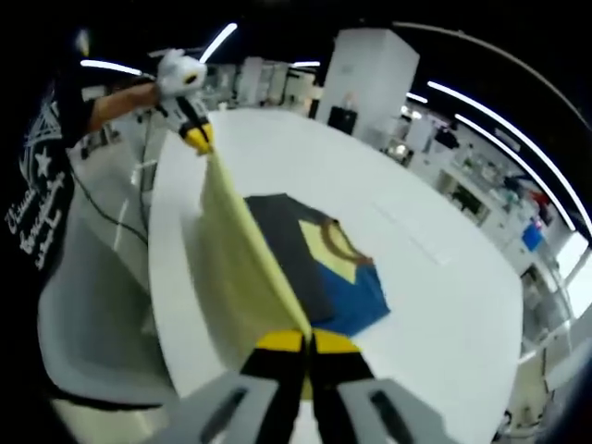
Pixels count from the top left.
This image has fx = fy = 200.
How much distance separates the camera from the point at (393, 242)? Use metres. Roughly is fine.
approx. 0.43m
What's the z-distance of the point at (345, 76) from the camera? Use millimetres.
approx. 2161mm
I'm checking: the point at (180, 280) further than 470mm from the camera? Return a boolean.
false
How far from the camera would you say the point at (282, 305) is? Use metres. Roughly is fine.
approx. 0.12m
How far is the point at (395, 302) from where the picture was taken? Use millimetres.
approx. 305mm
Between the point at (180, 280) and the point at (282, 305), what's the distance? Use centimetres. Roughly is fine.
approx. 21cm
